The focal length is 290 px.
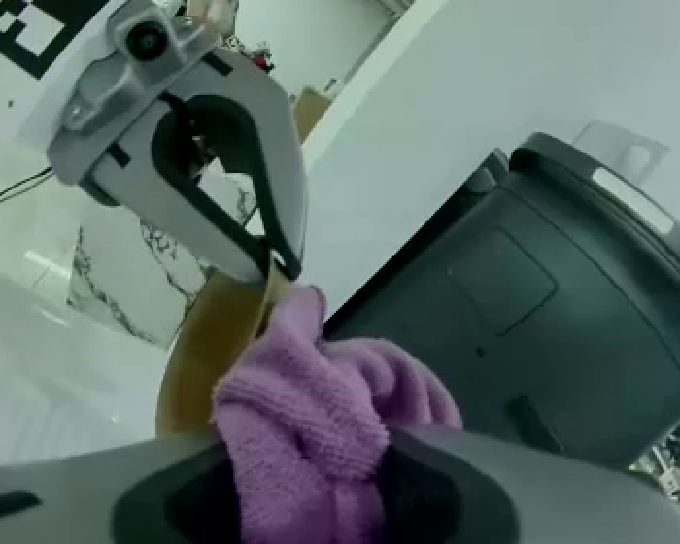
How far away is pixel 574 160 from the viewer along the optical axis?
1.133ft

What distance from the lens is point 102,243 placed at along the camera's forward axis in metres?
0.776

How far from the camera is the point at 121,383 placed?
0.842 feet

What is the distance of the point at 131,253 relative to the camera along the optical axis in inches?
32.14

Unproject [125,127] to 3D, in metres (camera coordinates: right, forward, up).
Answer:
(-0.094, 0.102, 0.064)

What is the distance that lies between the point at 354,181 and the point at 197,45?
0.380 meters

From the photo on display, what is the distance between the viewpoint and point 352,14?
2.506 metres

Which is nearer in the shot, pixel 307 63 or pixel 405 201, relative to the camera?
pixel 405 201

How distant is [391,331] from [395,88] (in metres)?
0.424

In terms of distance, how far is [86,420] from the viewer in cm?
21.3

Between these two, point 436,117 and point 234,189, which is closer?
point 436,117

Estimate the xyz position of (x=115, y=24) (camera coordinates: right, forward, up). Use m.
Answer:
(-0.085, 0.073, 0.096)

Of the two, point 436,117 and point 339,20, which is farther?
point 339,20

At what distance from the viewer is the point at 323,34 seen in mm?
2582

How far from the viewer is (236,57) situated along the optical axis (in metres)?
0.113

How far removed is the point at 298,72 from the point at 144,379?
338.1cm

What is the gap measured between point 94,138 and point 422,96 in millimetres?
439

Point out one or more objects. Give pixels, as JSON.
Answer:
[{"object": "bunched purple cloth", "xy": [319, 445]}]
